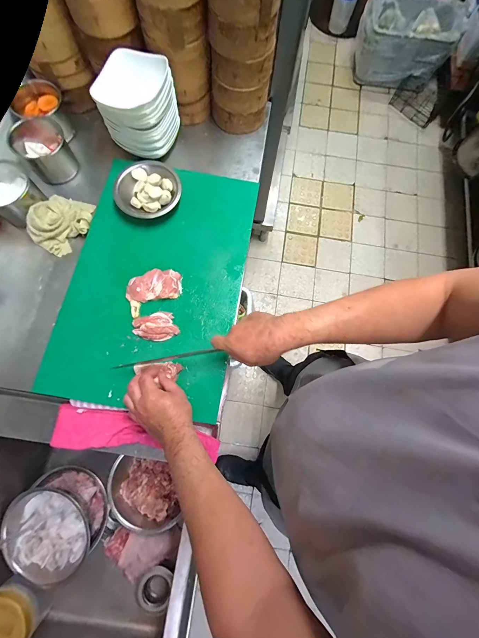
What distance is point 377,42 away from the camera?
165.6 centimetres

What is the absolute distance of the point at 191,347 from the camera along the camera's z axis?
0.571 m

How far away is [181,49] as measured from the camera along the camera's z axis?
0.567 metres

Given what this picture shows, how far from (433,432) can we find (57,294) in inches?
27.33

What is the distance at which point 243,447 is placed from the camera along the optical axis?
1331 millimetres

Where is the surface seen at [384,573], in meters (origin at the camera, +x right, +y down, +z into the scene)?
(0.092, 0.163, 0.170)

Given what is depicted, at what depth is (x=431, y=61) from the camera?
1684 mm

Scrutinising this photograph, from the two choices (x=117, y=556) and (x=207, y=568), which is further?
(x=117, y=556)

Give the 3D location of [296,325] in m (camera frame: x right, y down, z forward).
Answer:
(0.089, 0.010, 0.416)

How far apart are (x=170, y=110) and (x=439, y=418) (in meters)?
0.805

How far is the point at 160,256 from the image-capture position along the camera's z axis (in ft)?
2.036

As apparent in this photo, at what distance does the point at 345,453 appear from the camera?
0.256 m

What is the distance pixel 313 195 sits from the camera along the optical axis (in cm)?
168.9

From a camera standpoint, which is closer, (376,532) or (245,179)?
(376,532)

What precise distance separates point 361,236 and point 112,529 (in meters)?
1.800

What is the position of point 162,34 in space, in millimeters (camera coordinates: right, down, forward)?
(-156, -579, 545)

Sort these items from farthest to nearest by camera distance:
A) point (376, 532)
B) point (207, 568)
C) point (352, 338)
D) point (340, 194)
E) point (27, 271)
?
point (340, 194) > point (27, 271) > point (352, 338) > point (207, 568) > point (376, 532)

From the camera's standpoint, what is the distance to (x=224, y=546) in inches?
12.22

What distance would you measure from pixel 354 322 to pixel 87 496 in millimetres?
817

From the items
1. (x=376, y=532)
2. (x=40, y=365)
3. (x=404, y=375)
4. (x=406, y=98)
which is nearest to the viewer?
(x=376, y=532)

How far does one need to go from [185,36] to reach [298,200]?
124.7cm

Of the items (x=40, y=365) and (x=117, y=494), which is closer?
(x=40, y=365)

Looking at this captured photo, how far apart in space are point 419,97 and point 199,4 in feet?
6.984
